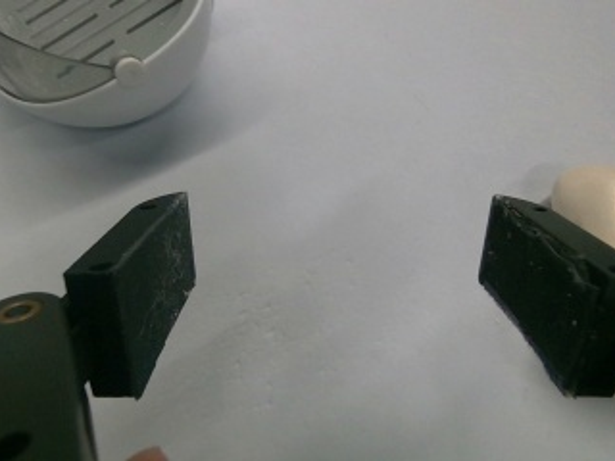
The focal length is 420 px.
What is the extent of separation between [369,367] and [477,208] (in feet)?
0.284

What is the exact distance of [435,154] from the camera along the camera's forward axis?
0.194 metres

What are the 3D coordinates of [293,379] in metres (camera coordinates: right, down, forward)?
(-0.005, 0.052, 0.145)

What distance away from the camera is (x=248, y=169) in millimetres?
179

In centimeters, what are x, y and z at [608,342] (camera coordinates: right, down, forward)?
(5.3, 2.0, 7.3)

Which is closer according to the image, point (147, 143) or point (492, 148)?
point (147, 143)

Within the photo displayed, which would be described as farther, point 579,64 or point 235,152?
point 579,64

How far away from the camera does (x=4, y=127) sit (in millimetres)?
175

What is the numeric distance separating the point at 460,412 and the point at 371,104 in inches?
5.48

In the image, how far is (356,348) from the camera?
152 mm

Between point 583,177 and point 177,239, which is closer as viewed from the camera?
point 177,239

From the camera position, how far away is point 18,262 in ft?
0.499

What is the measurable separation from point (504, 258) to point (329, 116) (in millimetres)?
122

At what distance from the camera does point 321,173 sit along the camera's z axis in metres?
0.182

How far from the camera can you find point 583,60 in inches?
9.23

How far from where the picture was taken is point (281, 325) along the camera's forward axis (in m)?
0.153

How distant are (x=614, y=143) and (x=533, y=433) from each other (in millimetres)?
154
